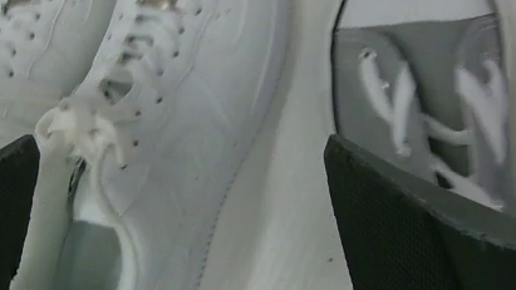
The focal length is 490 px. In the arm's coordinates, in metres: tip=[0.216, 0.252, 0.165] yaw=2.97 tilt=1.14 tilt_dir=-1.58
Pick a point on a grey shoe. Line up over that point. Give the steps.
Grey shoe: at (421, 91)
Going straight down, the gripper lands at: (271, 172)
Gap right in the picture ≈ 0.079 m
Gap up in the picture ≈ 0.031 m
Picture right, in the arm's axes = (cos(yaw), sin(yaw)) = (cos(2.97), sin(2.97)) = (-0.985, 0.171)
Picture up, in the arm's axes = (-sin(yaw), cos(yaw)) = (-0.171, -0.985)
Move = gap right × picture right + gap up × picture up = 0.079 × (-0.985, 0.171) + 0.031 × (-0.171, -0.985) = (-0.083, -0.017) m
Target = tip + move = (0.216, 0.252) + (-0.083, -0.017) = (0.133, 0.235) m
Distance to move = √((-0.083)² + (-0.017)²) = 0.085 m
Already lined up (within 0.02 m)? 0.085 ≥ 0.02, so no
